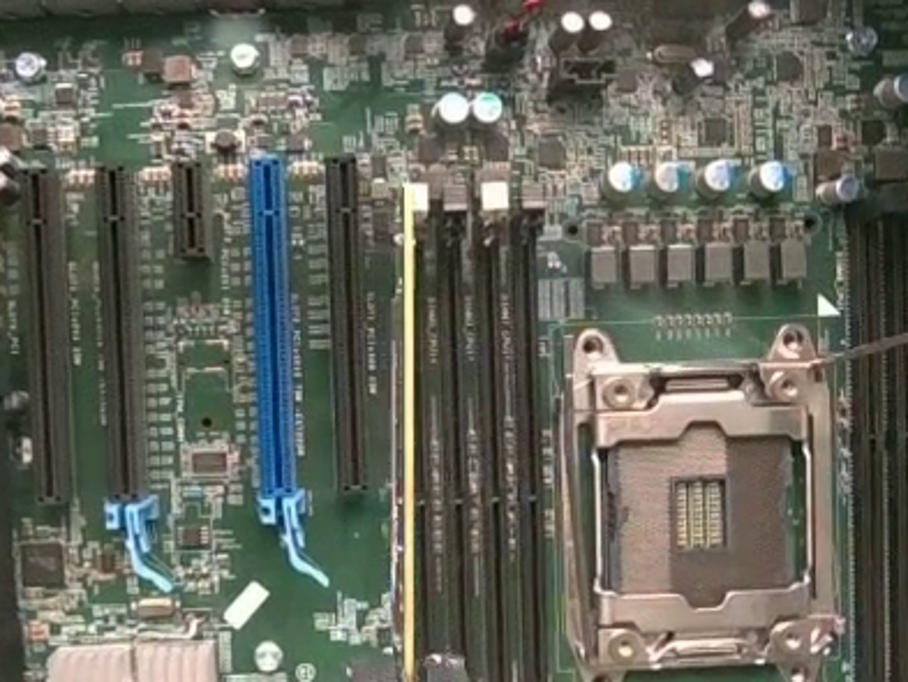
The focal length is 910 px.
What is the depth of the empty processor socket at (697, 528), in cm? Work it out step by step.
True span: about 8.3 cm
Edges: (692, 364), (703, 667)
Span in pixels = sqrt((703 - 692)^2 + (667 - 364)^2) = 303 px
Distance from the camera = focal length * true span / span in pixels = 910 * 8.3 / 303 = 24.9 cm
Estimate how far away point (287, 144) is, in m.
0.25
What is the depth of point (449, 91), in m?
0.25
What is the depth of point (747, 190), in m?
0.25
